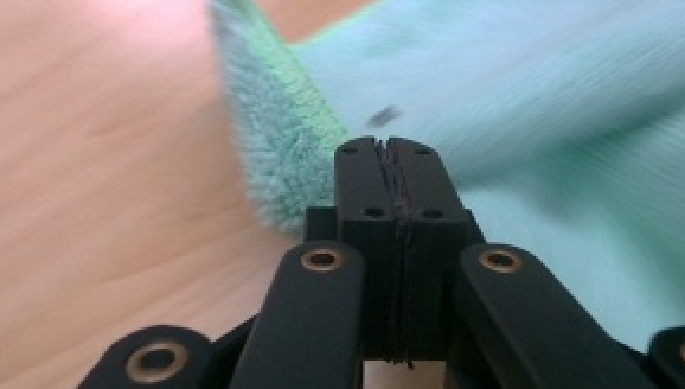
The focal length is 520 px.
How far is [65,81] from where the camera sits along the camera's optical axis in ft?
0.688

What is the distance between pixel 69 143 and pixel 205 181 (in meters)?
0.059

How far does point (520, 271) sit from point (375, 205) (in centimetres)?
2.7

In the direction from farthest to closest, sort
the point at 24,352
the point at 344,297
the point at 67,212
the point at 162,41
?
the point at 162,41 → the point at 67,212 → the point at 24,352 → the point at 344,297

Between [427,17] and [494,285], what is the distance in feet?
0.495

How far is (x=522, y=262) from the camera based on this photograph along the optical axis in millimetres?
77

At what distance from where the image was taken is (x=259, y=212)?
0.559 feet

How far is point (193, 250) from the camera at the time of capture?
168mm

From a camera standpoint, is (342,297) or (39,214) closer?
(342,297)

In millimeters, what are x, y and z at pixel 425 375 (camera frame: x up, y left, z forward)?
(-50, -23, 143)

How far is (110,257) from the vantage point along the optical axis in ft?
0.556

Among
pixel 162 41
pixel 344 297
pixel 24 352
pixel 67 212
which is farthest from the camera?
pixel 162 41

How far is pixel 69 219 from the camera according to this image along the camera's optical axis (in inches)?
7.00

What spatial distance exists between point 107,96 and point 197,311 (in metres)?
0.100

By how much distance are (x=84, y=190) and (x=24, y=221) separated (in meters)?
0.022

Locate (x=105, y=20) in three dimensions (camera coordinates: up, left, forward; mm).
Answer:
(76, 104, 225)

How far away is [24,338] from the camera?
0.159 meters

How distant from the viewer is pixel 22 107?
0.672ft

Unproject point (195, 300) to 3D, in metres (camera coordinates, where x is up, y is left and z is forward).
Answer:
(-0.033, 0.045, 0.160)

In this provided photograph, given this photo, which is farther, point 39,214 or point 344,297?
point 39,214

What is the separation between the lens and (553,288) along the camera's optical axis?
70 millimetres

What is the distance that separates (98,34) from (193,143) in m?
0.079

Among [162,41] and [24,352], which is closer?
[24,352]
